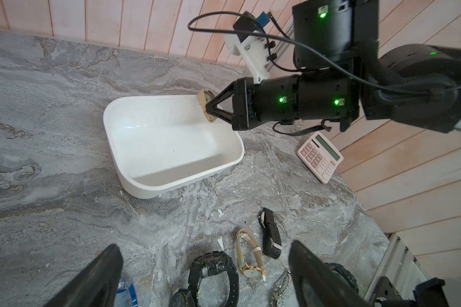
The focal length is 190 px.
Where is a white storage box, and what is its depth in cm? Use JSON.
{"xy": [170, 149], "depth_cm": 36.4}
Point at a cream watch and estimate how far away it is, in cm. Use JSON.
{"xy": [253, 271], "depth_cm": 30.4}
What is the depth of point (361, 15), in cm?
16.0
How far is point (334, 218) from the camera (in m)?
0.485
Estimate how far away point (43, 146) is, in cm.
27.7
